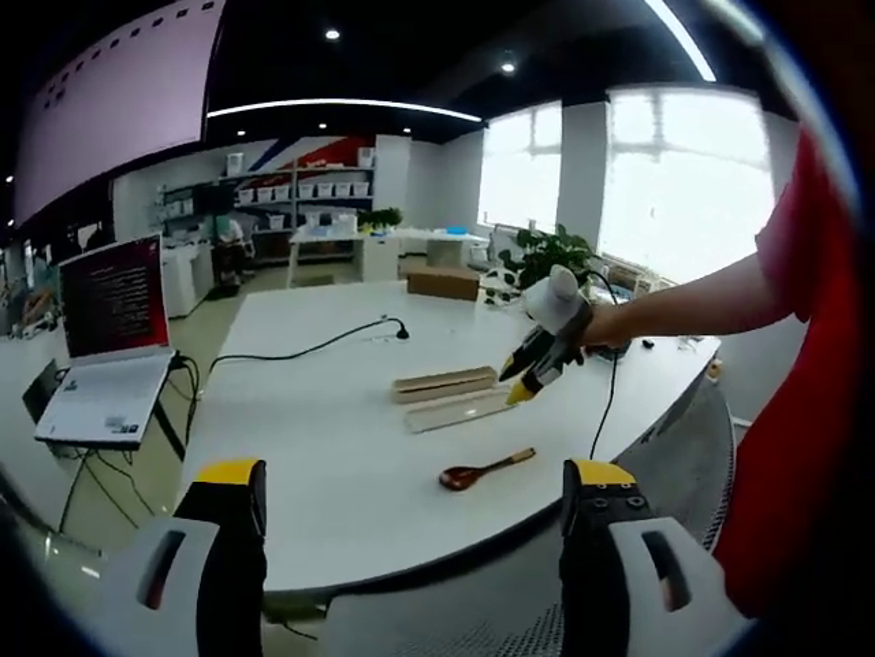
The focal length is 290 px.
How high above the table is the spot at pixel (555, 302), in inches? 10.8
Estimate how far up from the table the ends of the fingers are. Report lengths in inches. 10.7
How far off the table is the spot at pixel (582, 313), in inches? 10.5
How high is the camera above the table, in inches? 14.5
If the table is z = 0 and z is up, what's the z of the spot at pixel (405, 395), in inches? 0.6
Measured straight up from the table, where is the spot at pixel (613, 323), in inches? 10.3
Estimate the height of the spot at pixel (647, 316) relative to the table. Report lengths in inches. 11.1
